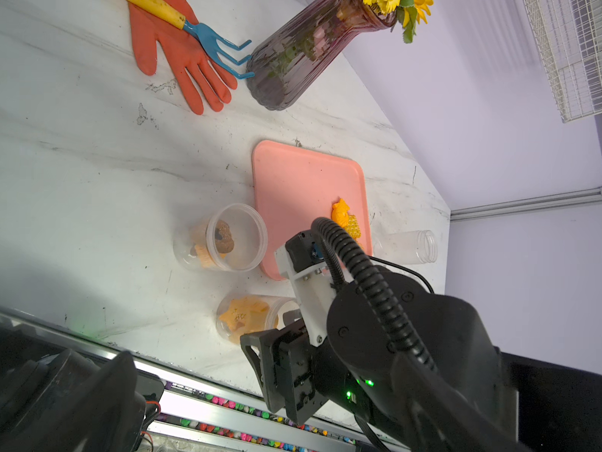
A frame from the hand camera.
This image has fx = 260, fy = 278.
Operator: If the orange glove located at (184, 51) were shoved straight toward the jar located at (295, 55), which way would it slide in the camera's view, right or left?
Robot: Right
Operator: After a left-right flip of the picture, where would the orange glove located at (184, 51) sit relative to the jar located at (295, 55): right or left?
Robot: Right
